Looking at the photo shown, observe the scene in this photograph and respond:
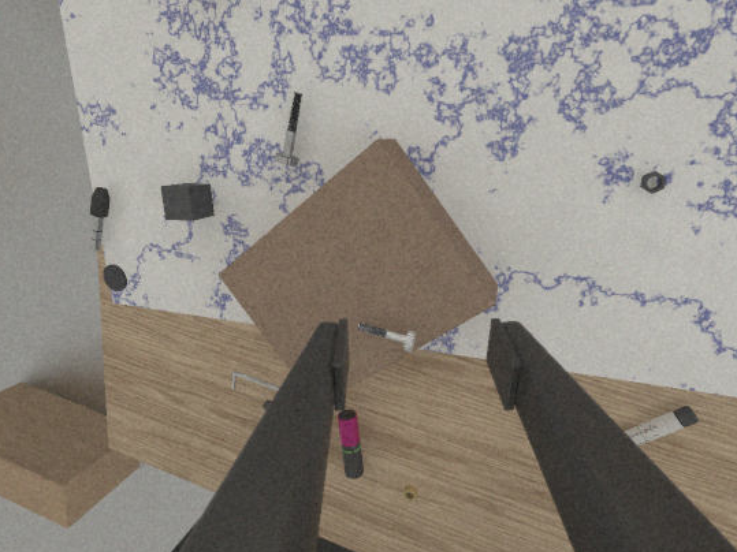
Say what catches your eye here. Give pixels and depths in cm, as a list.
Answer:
- nut [657,187]: 21.6 cm
- bolt [391,335]: 24.1 cm
- box [363,265]: 24.4 cm
- battery [350,444]: 31.5 cm
- pen [662,425]: 24.6 cm
- block [188,201]: 28.6 cm

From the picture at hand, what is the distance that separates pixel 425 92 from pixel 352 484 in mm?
288

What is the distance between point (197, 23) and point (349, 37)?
101mm

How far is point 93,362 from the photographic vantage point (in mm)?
1662

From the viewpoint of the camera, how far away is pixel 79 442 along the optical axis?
1.58 metres

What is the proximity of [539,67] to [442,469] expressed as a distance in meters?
0.27

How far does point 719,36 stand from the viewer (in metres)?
0.19

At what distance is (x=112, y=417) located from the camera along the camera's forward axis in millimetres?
412

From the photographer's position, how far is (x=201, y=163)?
300mm

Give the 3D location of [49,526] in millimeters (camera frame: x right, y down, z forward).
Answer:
(-1497, 1180, 2098)

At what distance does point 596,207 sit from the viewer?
23.0 cm

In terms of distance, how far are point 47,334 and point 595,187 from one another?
2012mm

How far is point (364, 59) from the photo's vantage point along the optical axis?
247 mm

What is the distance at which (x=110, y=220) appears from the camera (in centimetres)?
34.1

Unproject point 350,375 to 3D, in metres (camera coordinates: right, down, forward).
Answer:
(-0.010, 0.060, 0.267)
